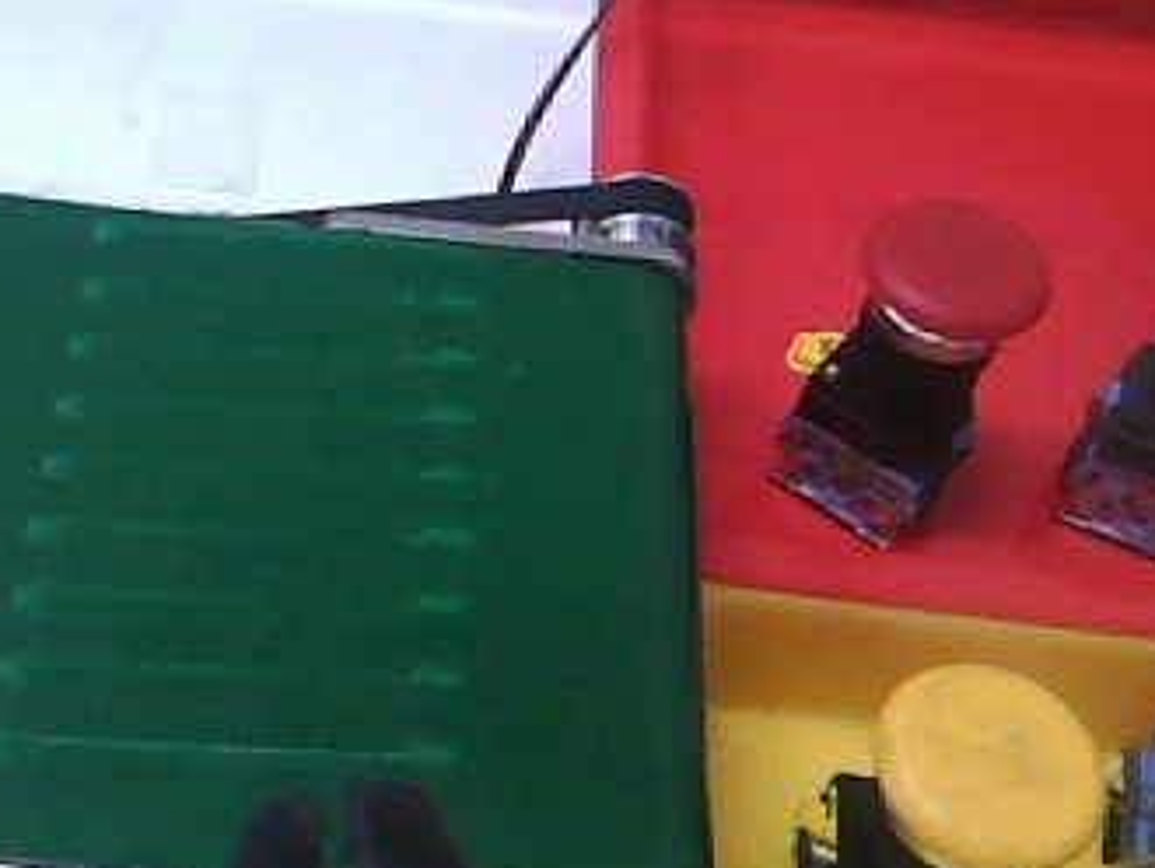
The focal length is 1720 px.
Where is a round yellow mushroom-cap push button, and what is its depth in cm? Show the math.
Location: (985, 761)
Opposite edges: (880, 771), (1097, 771)
Size in the image = 1097 − 880 = 217 px
Physical size ≈ 3.6 cm
Distance from the camera = focal length × physical size / size in the image = 1720 × 3.6 / 217 = 28.5 cm
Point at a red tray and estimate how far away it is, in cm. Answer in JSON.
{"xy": [838, 47], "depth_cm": 51.6}
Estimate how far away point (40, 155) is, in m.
0.470
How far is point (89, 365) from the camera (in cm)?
33.7
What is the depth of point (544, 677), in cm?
30.1
